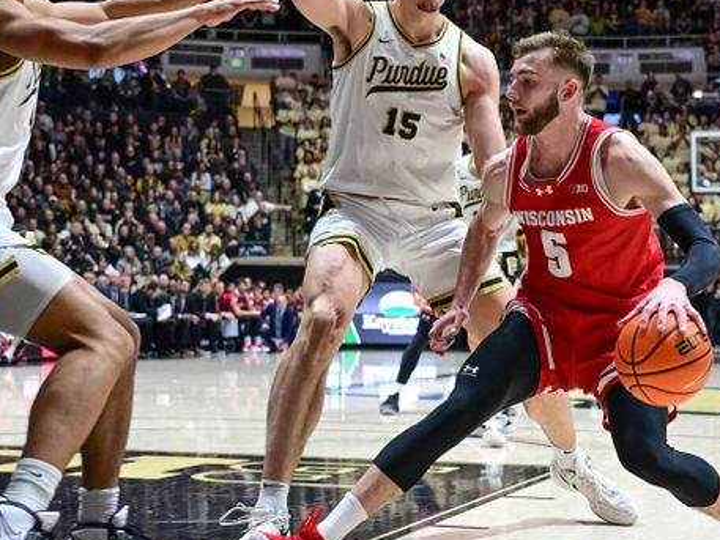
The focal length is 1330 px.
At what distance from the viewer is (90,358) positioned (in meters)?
4.25

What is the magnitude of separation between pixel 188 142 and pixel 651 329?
2299 centimetres

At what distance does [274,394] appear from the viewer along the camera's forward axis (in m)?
5.12

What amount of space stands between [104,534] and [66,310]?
2.73ft

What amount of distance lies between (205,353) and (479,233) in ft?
57.2

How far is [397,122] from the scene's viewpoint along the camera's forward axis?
581 cm

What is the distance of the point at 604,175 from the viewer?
468 centimetres

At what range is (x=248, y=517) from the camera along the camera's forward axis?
5.38 m

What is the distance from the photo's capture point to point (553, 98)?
4757mm

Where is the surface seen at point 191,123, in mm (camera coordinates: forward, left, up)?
(26907, 3390, 2952)

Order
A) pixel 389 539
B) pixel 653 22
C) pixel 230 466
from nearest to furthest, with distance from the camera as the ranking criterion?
pixel 389 539 < pixel 230 466 < pixel 653 22

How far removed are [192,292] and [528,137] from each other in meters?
17.8

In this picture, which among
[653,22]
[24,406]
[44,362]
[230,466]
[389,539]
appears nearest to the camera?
[389,539]

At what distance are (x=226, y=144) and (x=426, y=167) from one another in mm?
21481

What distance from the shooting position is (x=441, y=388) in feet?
45.9

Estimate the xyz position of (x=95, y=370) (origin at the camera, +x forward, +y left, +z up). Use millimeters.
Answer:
(4224, 826, -314)

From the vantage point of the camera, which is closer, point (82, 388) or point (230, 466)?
point (82, 388)

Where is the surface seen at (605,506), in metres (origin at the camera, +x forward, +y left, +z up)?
(5.60, -1.03, -0.99)

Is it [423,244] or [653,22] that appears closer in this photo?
[423,244]

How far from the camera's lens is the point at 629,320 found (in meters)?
4.21

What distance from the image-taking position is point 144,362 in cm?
1992

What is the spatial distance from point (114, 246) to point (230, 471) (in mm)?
15978

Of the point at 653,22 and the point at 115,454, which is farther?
the point at 653,22
